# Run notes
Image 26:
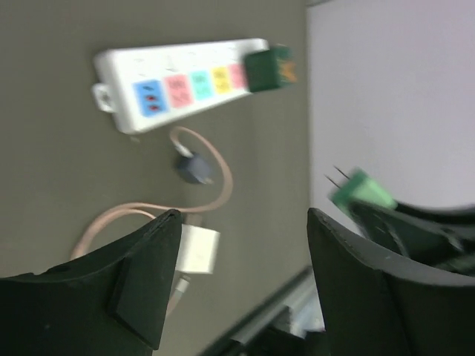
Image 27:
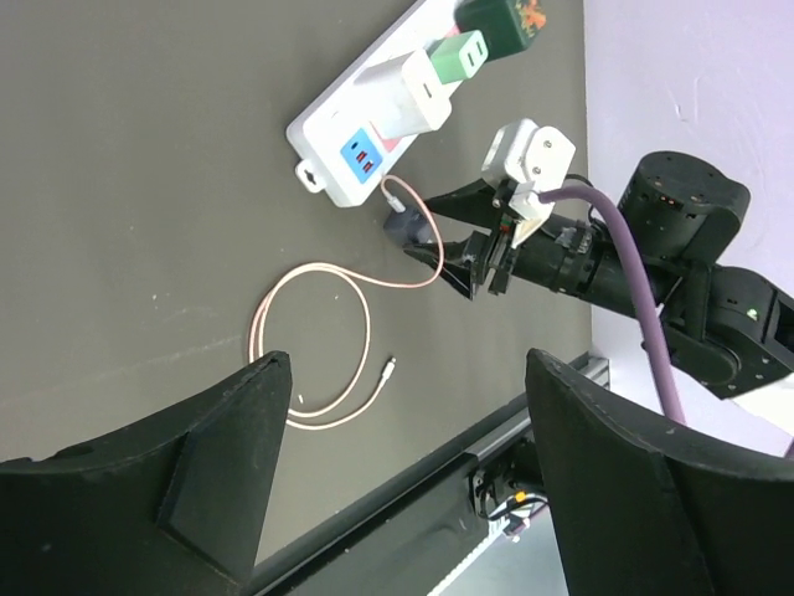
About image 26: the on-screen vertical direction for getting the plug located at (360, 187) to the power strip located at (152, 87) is up
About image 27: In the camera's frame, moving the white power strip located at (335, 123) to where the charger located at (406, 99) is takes 54 mm to the right, 14 mm up and 12 mm back.
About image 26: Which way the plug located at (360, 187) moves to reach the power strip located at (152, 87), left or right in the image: left.
